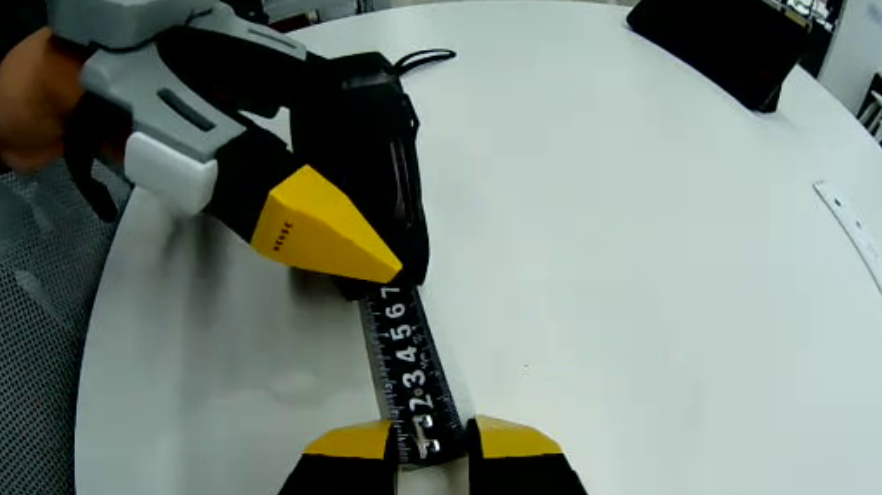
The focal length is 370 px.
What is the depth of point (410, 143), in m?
0.126
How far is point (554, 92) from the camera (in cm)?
26.2
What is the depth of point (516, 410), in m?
0.127
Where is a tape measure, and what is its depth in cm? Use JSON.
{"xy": [410, 381], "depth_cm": 11.8}
